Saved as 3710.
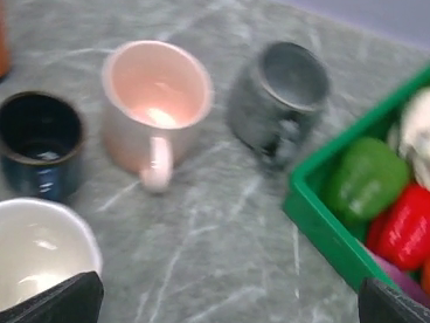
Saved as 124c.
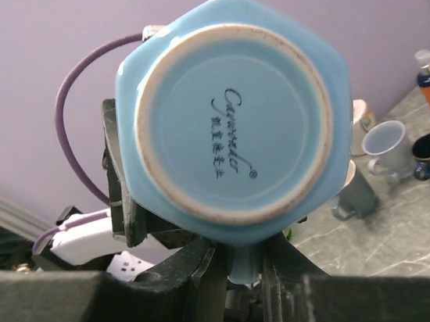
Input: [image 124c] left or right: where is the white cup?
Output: Right
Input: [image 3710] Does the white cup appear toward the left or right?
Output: Left
